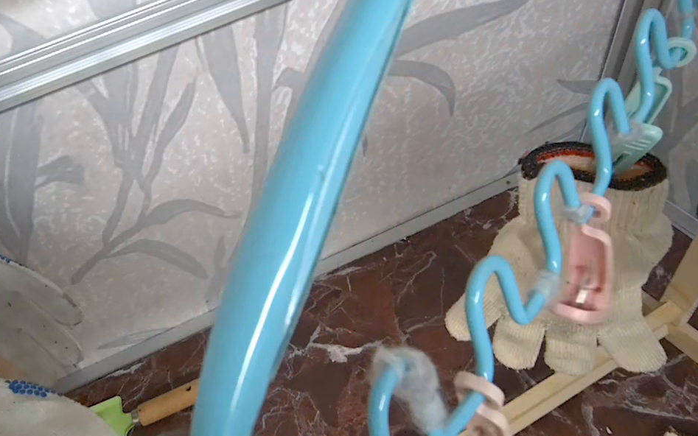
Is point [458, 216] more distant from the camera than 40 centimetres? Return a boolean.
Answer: true
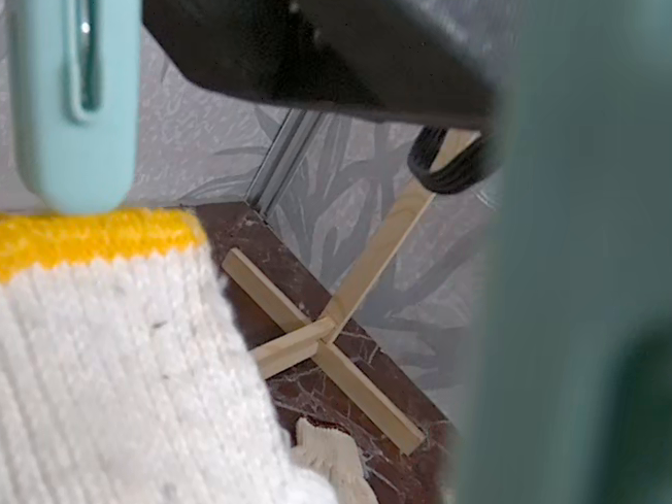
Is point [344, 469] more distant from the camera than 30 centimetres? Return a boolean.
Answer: true
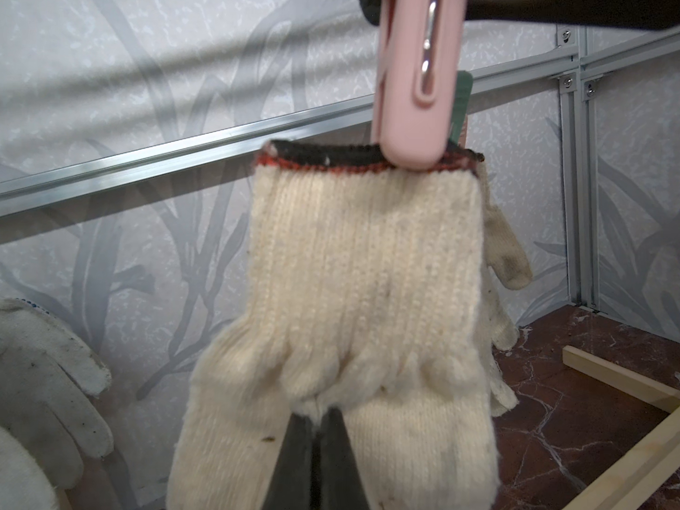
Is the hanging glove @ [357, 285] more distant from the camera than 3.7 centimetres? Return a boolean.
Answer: true
